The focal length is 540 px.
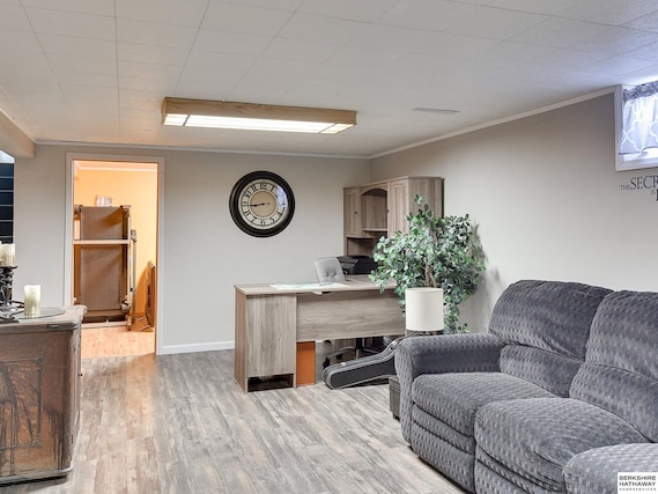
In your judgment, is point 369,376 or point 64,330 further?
point 369,376

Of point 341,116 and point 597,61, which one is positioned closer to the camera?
point 597,61

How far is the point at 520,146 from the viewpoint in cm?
432

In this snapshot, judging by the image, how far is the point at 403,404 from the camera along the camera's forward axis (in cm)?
340

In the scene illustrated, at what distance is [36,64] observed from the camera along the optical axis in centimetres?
298

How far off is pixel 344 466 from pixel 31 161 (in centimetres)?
458

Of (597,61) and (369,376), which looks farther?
(369,376)

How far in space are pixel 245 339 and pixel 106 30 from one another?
277cm

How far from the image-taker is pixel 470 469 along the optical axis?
2.69 metres

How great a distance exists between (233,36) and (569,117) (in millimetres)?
2536

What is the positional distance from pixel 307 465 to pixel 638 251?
2.43 m

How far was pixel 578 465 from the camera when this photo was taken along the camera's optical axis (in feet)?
6.65

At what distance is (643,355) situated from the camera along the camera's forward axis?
2.47 metres

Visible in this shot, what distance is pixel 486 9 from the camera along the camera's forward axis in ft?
7.29

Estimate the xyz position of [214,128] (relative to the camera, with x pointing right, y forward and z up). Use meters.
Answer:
(-1.04, 4.85, 1.07)

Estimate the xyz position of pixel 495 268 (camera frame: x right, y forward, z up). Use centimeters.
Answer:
(144, 463, -19)

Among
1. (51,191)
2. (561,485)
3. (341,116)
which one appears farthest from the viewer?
(51,191)

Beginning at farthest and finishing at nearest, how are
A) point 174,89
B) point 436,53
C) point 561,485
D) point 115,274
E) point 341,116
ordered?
point 115,274, point 341,116, point 174,89, point 436,53, point 561,485

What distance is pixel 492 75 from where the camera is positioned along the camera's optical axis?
10.5 ft

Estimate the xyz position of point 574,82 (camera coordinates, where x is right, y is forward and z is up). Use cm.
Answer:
(154, 336, 103)

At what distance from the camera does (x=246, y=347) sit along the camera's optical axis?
4.55 m

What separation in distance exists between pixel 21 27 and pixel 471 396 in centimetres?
280

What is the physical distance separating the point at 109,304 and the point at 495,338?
19.9 feet
